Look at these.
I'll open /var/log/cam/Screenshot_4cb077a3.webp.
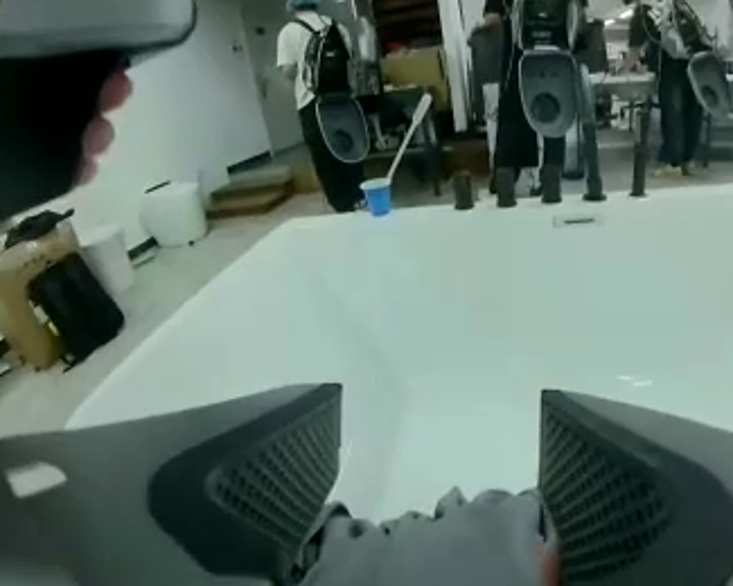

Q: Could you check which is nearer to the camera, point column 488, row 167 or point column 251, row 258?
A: Point column 251, row 258.
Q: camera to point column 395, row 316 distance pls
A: About 0.86 metres.
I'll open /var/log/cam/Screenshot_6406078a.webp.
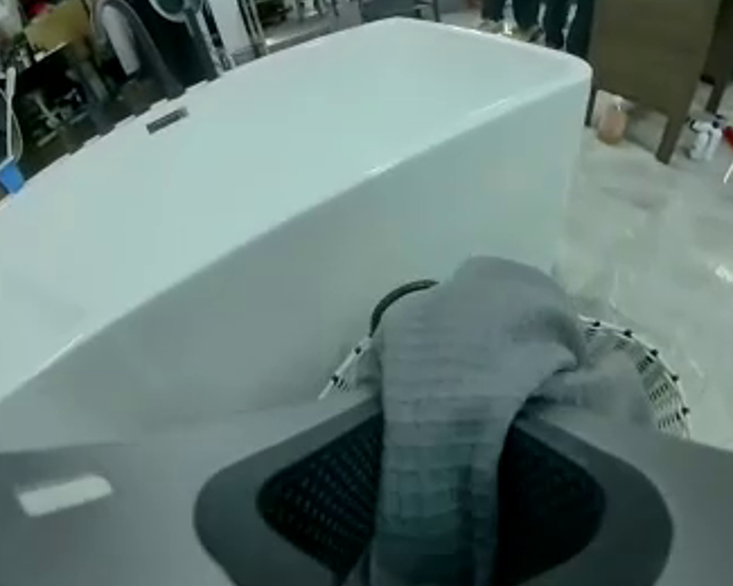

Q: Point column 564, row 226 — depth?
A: About 0.94 metres.
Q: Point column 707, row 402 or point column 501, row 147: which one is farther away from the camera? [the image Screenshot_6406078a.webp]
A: Point column 707, row 402.
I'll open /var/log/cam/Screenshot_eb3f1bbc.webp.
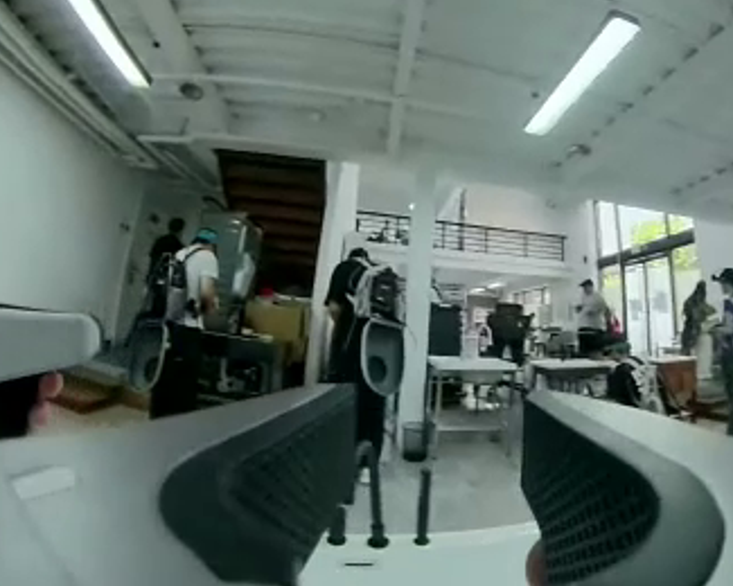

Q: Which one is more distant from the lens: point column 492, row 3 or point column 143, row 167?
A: Point column 143, row 167.
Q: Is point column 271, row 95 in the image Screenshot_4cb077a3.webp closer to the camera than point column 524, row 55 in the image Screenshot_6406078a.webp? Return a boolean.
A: False
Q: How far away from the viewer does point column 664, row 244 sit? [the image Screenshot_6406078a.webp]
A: About 0.80 metres.
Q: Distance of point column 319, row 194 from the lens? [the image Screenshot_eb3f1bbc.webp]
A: About 3.97 metres.
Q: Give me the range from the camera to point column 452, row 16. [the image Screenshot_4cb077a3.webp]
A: About 2.27 metres.
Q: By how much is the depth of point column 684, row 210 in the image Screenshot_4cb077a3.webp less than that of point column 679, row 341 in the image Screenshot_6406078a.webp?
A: 0.13 metres.
